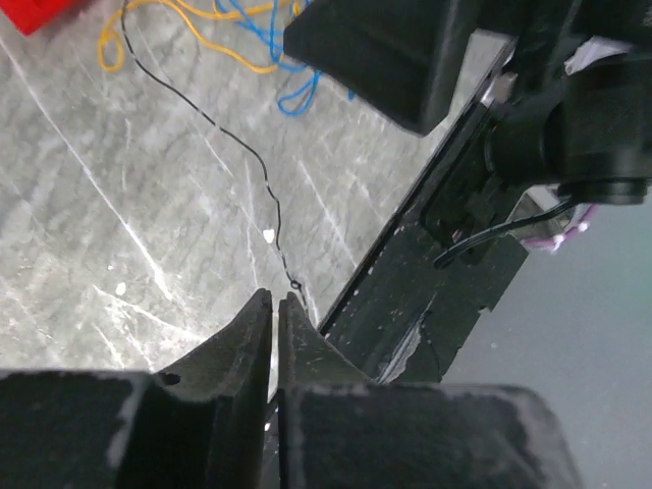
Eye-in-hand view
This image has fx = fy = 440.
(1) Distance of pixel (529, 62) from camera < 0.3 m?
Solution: yep
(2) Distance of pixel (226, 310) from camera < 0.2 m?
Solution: nope
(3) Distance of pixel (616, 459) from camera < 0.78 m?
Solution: yep
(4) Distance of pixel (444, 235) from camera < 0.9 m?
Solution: yep
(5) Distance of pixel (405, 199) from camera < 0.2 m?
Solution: nope
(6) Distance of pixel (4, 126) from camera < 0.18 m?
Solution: nope
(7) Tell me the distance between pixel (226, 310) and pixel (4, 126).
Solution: Somewhere around 0.178 m.
